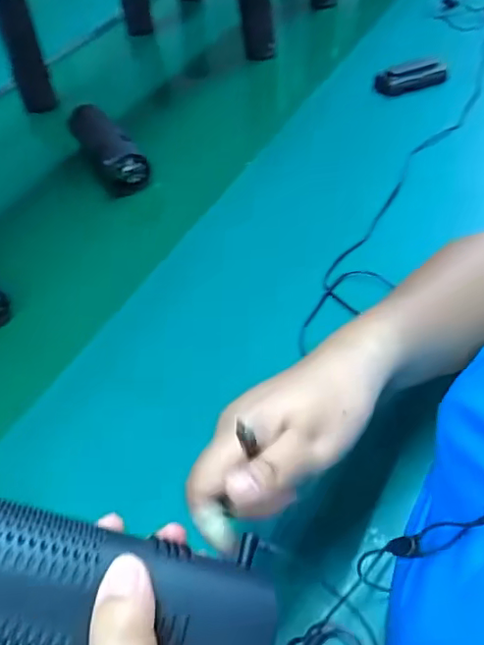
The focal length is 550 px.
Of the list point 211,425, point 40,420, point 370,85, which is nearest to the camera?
point 40,420

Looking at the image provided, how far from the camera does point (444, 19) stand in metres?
0.950

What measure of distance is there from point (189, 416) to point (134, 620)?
1.464 feet

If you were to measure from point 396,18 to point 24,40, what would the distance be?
0.598 m

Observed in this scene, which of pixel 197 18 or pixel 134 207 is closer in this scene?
pixel 134 207

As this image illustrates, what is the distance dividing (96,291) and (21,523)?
0.545 m

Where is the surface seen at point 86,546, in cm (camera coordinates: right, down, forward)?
(-6.0, 8.6, 21.2)

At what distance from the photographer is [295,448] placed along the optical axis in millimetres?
269

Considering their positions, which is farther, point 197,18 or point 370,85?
point 197,18

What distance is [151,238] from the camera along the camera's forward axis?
76.0 centimetres

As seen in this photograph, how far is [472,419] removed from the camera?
30.6cm

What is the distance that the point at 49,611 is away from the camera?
0.643 feet

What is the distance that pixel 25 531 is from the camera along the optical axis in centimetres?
20.6

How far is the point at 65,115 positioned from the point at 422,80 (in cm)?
55.3

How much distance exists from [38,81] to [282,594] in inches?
33.26

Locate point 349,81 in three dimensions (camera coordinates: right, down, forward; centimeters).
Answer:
(15.4, -34.5, 79.4)

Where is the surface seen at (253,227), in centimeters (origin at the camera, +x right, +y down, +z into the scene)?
(1.5, -12.1, 70.3)

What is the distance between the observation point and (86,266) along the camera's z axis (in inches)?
28.20

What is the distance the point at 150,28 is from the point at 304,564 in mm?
1061

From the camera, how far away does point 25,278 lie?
674 millimetres

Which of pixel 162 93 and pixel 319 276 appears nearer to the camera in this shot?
pixel 319 276

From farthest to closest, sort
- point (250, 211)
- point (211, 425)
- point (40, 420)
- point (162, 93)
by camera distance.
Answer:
point (162, 93) > point (250, 211) > point (211, 425) > point (40, 420)

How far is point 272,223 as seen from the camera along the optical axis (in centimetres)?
70.7
